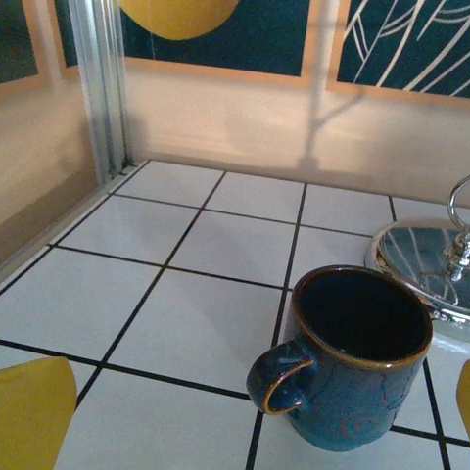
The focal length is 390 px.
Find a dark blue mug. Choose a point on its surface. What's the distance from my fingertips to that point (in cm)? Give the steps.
Where the fingertips would meet: pixel (265, 378), depth ≈ 9.4 cm
Dark blue mug: pixel (359, 362), depth ≈ 15.1 cm
Forward = object depth − fingertip depth = 15.1 − 9.4 = 5.7 cm
Right of the fingertips ≈ 3.8 cm
Down from the fingertips ≈ 1.5 cm
Distance = √(forward² + right² + down²) = √(5.7² + 3.8² + 1.5²) = 7.0 cm
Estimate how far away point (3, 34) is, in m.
0.338
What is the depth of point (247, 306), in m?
0.285
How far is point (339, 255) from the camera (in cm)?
35.0
